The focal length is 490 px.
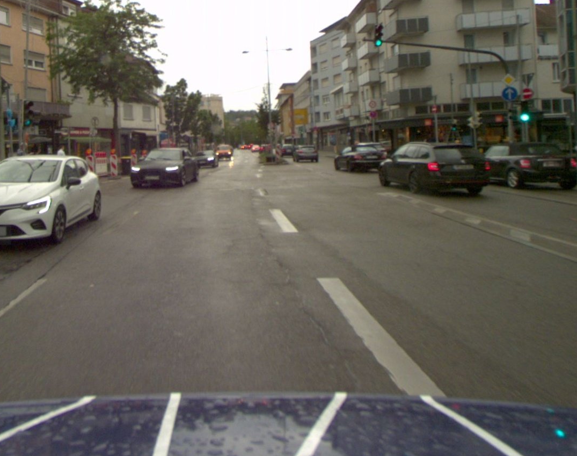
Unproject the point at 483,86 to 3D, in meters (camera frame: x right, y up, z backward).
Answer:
(14.68, 11.41, -41.76)

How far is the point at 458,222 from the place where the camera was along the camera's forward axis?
10.5 m

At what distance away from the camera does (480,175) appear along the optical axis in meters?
13.5

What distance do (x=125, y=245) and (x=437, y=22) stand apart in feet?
132

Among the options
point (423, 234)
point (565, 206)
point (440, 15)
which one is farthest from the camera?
point (440, 15)

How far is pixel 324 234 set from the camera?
358 inches

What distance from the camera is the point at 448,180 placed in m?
13.5

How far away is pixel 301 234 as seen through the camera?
9091 mm

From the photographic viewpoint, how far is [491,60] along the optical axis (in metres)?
42.5

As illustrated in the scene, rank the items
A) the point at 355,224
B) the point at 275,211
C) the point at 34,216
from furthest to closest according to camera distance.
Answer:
the point at 275,211 > the point at 355,224 > the point at 34,216

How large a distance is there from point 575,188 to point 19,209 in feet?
50.9

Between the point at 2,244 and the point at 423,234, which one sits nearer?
the point at 2,244

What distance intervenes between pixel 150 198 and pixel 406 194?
7.51 metres

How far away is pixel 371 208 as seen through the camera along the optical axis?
40.6 ft

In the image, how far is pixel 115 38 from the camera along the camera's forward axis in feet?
92.0

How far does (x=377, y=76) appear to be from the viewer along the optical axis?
48.9 m

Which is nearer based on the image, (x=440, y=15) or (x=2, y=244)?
(x=2, y=244)

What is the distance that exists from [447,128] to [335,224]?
36.8m

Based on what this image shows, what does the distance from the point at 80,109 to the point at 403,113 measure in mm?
27823

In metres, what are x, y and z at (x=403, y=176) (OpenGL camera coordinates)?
(3.17, 1.61, -15.63)

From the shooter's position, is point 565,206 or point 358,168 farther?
point 358,168

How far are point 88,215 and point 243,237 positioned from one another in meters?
3.18

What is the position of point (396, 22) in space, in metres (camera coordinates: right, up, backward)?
(8.28, 16.60, -40.29)
